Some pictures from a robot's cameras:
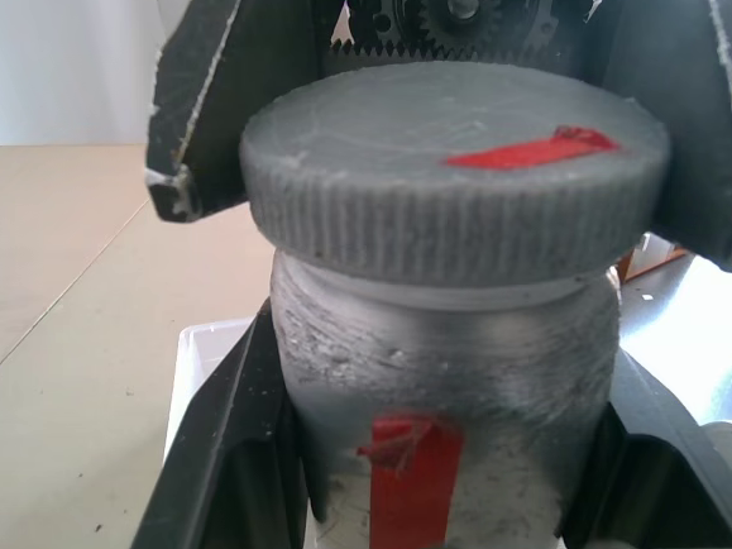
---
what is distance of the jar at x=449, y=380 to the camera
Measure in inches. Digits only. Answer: 2
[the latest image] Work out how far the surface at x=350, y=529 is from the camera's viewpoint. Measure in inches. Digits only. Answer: 3
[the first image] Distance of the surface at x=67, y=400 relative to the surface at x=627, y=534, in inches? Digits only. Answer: 11
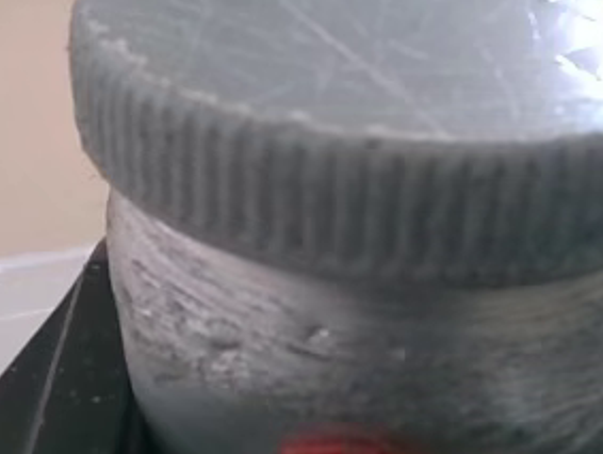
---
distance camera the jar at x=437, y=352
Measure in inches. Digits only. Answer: 2
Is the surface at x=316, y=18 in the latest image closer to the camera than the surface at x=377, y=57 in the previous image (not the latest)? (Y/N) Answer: Y
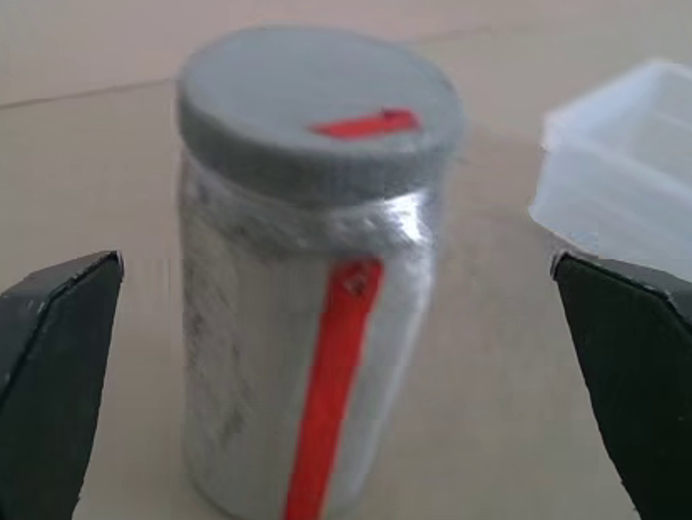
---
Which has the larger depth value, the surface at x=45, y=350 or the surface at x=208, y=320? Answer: surface at x=208, y=320
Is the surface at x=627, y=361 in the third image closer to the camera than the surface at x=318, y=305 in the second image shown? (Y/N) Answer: N
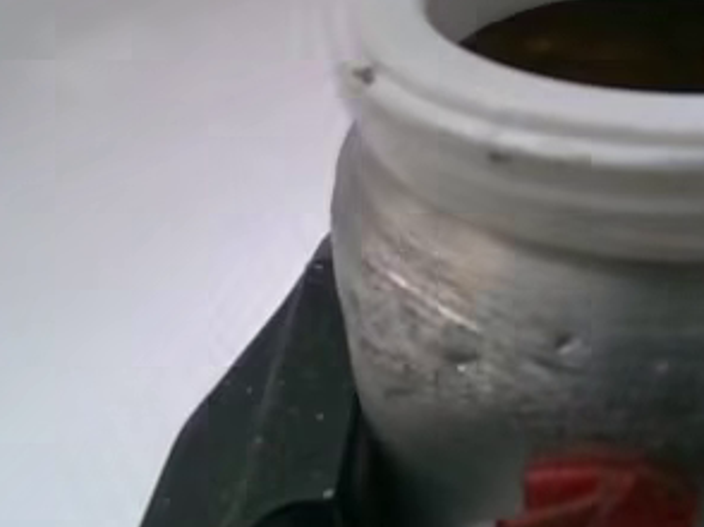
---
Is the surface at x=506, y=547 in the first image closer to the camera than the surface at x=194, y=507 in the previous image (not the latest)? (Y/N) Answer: Y
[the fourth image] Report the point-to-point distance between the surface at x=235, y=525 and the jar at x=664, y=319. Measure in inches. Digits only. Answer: 1
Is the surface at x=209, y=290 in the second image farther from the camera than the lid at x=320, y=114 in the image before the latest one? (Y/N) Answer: N
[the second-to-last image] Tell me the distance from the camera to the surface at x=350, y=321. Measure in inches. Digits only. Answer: 4
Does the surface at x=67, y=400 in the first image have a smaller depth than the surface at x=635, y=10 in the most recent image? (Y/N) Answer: N
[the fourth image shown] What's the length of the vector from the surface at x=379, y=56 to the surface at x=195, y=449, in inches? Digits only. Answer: 1
